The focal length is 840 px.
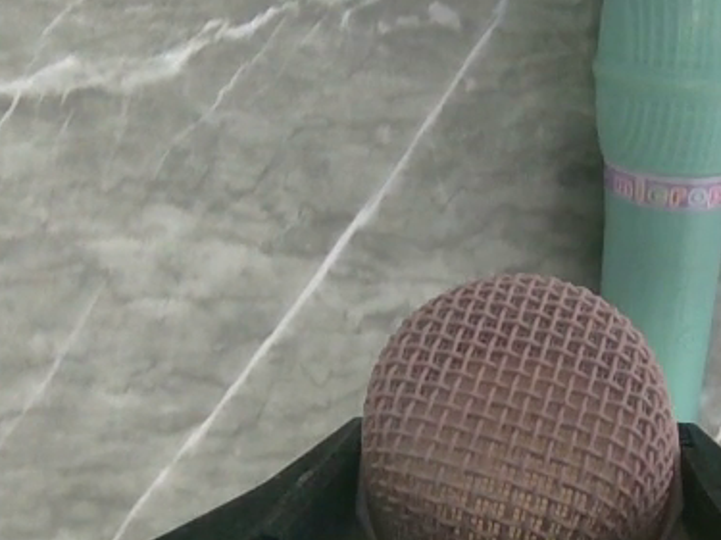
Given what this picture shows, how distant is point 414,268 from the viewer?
241 millimetres

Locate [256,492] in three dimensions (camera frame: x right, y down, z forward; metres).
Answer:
(-0.013, 0.028, 0.110)

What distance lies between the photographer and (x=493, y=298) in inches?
4.64

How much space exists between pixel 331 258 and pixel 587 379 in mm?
135

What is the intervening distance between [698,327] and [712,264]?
0.064 ft

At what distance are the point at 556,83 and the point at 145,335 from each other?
0.424 ft

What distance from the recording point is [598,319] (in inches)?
4.52

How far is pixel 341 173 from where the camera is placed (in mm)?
229

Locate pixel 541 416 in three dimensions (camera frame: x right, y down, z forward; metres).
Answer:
(0.023, 0.019, 0.105)

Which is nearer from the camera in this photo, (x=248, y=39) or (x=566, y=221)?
(x=248, y=39)

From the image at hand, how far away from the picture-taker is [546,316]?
0.114 meters

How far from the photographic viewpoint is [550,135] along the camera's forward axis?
234 millimetres

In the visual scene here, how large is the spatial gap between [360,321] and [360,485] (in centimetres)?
12.0

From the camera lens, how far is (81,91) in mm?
214

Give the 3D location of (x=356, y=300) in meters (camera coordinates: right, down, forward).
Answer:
(0.000, 0.009, 0.242)

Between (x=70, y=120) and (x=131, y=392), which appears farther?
(x=131, y=392)

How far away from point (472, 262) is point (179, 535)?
158 millimetres

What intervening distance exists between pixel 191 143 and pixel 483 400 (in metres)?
0.135

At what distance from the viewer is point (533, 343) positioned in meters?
0.112

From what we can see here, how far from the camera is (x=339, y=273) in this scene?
23.8 centimetres

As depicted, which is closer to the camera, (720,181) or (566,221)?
(720,181)
